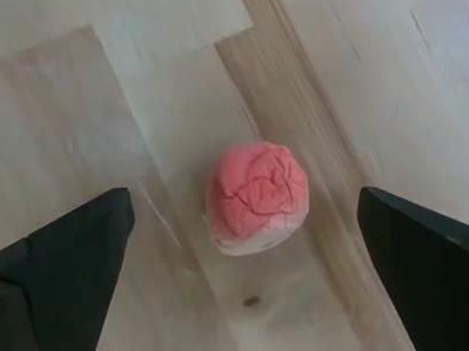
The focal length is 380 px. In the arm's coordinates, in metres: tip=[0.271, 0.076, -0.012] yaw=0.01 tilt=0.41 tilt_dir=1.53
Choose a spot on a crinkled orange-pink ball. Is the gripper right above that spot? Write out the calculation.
Crinkled orange-pink ball: at (258, 197)
Where the gripper would land: (256, 204)
Gap right in the image ≈ -0.001 m
Gap up in the image ≈ 0.003 m
Image right, in the arm's axes = (cos(yaw), sin(yaw)) = (cos(0.01), sin(0.01)) = (1.000, 0.010)
Image up, in the arm's axes = (-sin(yaw), cos(yaw)) = (-0.010, 1.000)
Move = gap right × image right + gap up × image up = -0.001 × (1.000, 0.010) + 0.003 × (-0.010, 1.000) = (-0.001, 0.003) m
Target = tip + move = (0.271, 0.076) + (-0.001, 0.003) = (0.270, 0.079) m
Distance to move = √((-0.001)² + 0.003²) = 0.003 m
Lined up (within 0.02 m)? 0.003 < 0.02, so yes
